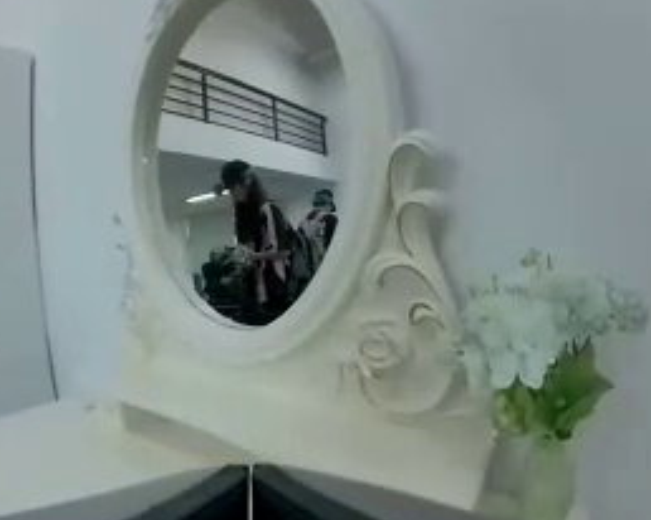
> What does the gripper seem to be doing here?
Approaching a white dressing table
> Depth reading at the table located at (29, 455)?
479mm
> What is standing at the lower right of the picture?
It is a vase holding pale flowers with green leaves.
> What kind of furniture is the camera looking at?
A white vanity with ornate carving
> how far is point (508, 185) from the table located at (29, 455) in real life
806mm
> Can you tell how far point (457, 195) is from the camera?
419mm
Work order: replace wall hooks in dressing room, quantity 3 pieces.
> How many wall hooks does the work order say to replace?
The work order says to replace 3 wall hooks.
